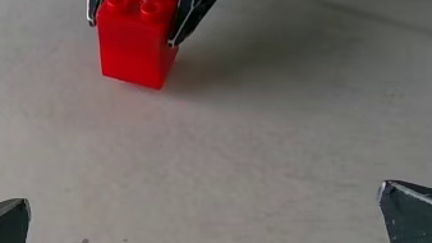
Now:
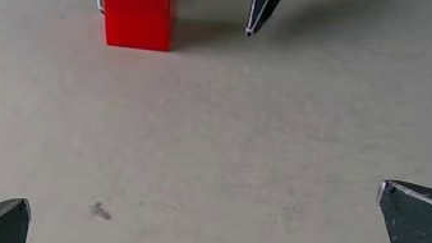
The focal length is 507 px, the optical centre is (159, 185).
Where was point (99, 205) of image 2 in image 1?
[86, 241]
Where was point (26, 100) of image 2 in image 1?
[16, 135]
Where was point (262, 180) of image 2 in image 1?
[243, 219]
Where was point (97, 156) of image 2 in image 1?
[85, 192]
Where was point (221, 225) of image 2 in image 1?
out of view
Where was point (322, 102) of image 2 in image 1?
[302, 141]
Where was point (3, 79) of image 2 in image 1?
out of view
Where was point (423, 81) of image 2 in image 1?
[399, 121]
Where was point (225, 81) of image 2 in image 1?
[210, 118]
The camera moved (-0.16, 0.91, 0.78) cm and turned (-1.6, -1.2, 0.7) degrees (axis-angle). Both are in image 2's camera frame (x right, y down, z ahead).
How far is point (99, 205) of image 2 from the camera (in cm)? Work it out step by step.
Match in image 1: (86, 241)
Lens distortion: small
Corrected for the turn = (86, 241) rotated by (1.6, 1.2, -0.7) degrees = (98, 227)
Disparity in y = 227 - 205 = 22 px
Pixels from centre = 227 - 185 = 42 px
Depth = (focal length * move down - pixels from centre * move ahead) / disparity = (507 * 0.91 - 42 * 0.78) / 22 = (461.37 - 32.76) / 22 = 428.61 / 22 = 19.5 cm
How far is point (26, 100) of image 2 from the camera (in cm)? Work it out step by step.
Match in image 1: (16, 135)
Lens distortion: small
Corrected for the turn = (16, 135) rotated by (1.6, 1.2, -0.7) degrees = (26, 123)
Disparity in y = 123 - 100 = 23 px
Pixels from centre = 123 - 185 = -62 px
Depth = (focal length * move down - pixels from centre * move ahead) / disparity = (507 * 0.91 - (-62) * 0.78) / 23 = (461.37 - (-48.36)) / 23 = 509.73 / 23 = 22.2 cm
